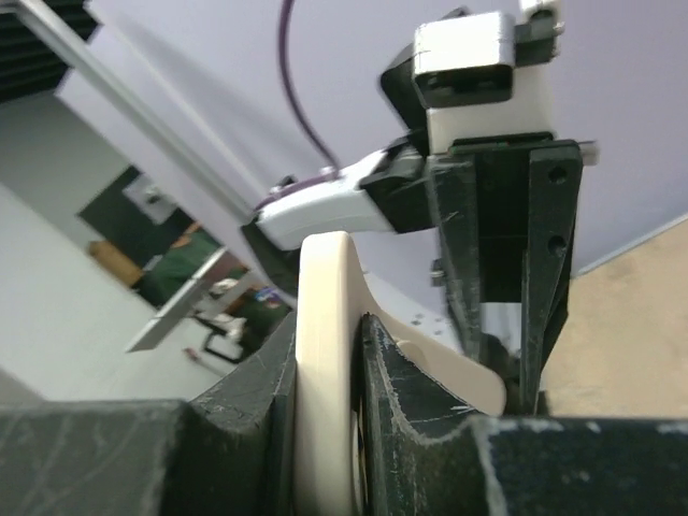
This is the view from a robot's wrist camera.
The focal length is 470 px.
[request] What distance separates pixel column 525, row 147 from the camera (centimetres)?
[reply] 21.2 cm
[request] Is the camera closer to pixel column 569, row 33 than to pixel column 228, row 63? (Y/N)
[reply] Y
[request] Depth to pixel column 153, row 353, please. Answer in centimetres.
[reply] 287.3 cm
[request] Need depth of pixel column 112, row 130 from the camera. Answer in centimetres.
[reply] 102.7 cm
